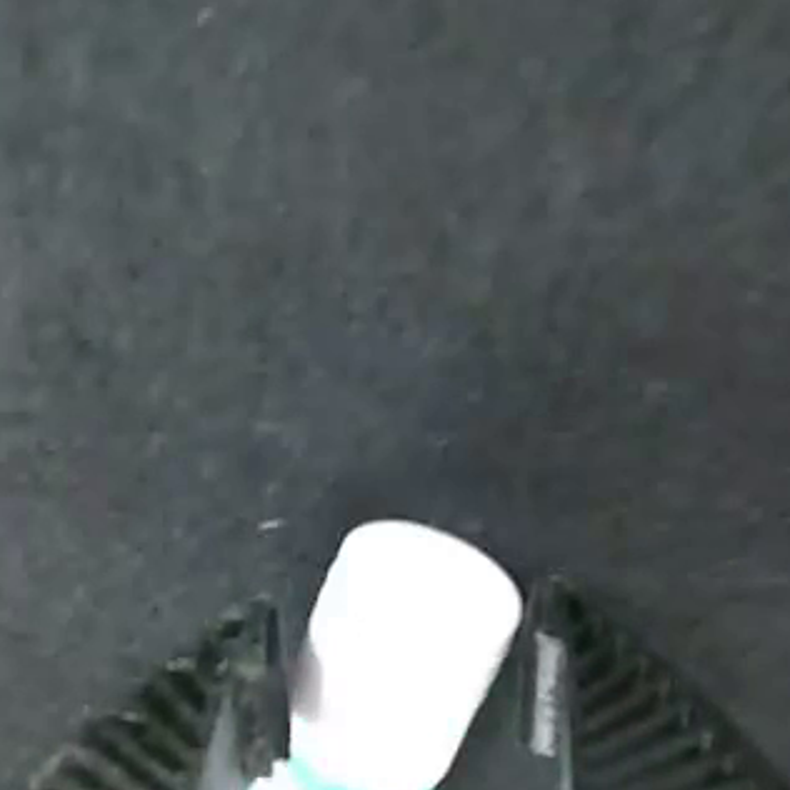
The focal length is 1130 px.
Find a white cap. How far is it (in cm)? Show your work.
Location: (413, 621)
Endpoints: (347, 786), (448, 535)
Size in the image = sqrt((448 - 347)**2 + (786 - 535)**2) = 271 px
Actual size ~ 3.0 cm
Depth = focal length * actual size / size in the image = 1130 * 3.0 / 271 = 12.5 cm
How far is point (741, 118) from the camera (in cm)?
10.1
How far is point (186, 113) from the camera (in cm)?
10.4
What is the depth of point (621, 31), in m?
0.10
